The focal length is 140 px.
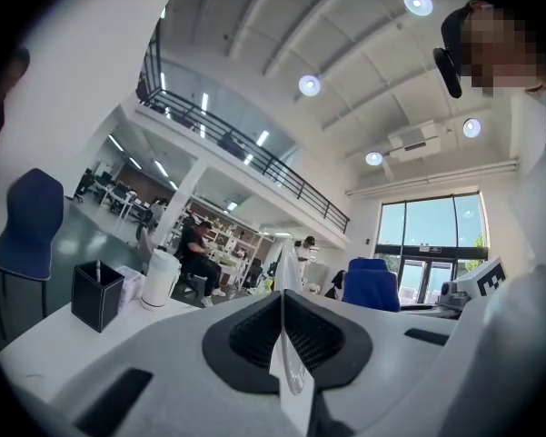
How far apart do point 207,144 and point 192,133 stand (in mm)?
466

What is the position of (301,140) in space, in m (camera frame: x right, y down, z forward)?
(0.957, -2.729, 4.388)

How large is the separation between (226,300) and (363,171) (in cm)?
658.5

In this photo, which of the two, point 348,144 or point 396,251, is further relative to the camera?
point 348,144

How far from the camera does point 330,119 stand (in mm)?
4078

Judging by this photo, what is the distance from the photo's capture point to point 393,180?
3.938 m

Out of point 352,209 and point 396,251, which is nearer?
point 396,251

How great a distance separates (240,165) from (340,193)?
13.839 ft

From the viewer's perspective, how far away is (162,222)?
2332 mm

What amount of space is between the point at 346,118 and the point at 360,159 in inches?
68.23

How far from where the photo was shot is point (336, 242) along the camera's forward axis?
4.587 m

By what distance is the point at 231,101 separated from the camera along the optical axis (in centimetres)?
427.2

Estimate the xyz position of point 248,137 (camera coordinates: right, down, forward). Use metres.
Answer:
(-0.684, -2.228, 3.481)

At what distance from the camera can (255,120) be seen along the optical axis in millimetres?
4824

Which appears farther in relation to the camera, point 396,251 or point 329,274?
point 329,274

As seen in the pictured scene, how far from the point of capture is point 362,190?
484.4 centimetres

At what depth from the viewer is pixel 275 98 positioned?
377.7 centimetres

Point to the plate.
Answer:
[290, 373]
